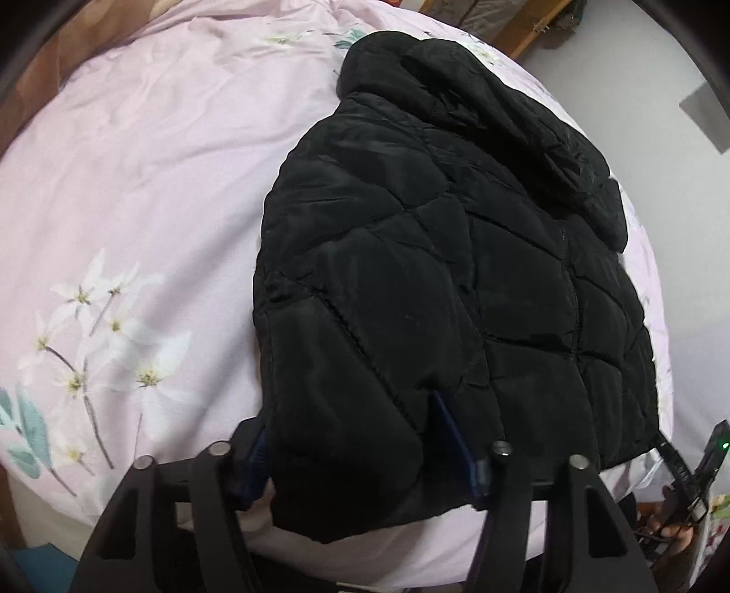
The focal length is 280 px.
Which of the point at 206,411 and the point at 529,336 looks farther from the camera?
the point at 529,336

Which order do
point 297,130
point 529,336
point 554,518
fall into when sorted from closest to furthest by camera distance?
point 554,518
point 529,336
point 297,130

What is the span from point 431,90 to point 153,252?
284 mm

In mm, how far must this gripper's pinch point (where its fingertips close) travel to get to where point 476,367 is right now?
60

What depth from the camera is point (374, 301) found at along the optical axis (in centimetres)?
10.0

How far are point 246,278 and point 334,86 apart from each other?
23.3cm

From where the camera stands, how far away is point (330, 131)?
0.472ft

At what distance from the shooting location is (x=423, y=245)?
0.126 meters

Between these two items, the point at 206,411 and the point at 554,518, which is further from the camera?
the point at 206,411

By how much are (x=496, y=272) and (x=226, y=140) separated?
8.16 inches

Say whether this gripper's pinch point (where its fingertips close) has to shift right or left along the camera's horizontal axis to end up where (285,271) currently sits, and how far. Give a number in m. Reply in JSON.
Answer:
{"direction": "left", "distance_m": 0.028}

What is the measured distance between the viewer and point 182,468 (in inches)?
2.49

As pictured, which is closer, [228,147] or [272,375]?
[272,375]

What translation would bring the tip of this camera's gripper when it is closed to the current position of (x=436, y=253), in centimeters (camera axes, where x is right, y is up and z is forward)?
(3.7, 6.8, 0.2)

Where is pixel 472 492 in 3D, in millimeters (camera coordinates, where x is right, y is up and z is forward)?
(29, -45, 61)

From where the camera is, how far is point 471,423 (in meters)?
0.083

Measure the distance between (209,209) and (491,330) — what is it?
176 millimetres

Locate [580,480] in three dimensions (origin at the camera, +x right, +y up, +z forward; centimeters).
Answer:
(6.1, -4.4, 5.1)

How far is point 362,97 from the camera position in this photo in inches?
7.12

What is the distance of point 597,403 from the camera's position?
157 millimetres

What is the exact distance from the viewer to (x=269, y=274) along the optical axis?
10.2 centimetres

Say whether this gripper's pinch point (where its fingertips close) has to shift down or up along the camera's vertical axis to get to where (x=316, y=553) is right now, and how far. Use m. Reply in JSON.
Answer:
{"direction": "down", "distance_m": 0.072}

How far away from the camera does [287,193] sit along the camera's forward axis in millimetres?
120

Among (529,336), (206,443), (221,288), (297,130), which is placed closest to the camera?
(206,443)

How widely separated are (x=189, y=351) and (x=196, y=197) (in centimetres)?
9.4

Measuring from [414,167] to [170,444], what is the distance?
188mm

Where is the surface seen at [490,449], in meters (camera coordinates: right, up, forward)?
(0.037, -0.037, 0.071)
